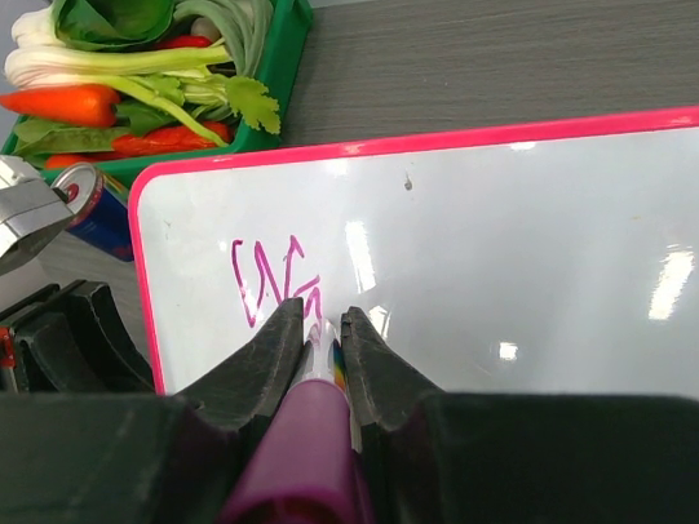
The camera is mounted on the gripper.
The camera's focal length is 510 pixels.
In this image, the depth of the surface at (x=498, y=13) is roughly 44 centimeters.
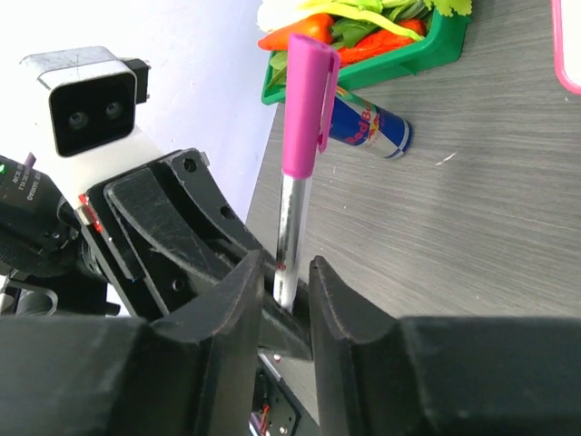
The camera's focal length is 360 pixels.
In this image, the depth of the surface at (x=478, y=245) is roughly 33 centimeters.
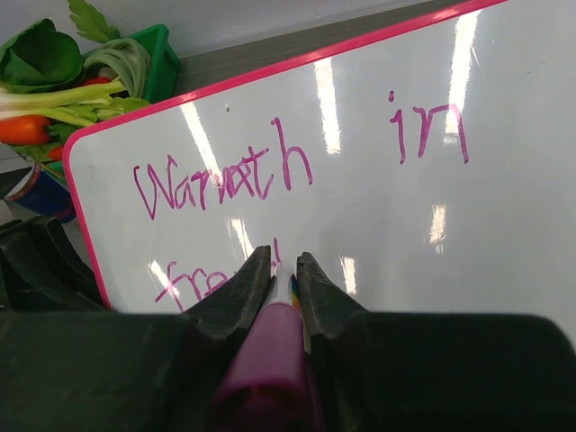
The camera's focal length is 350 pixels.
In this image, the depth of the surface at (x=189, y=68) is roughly 58 centimeters.
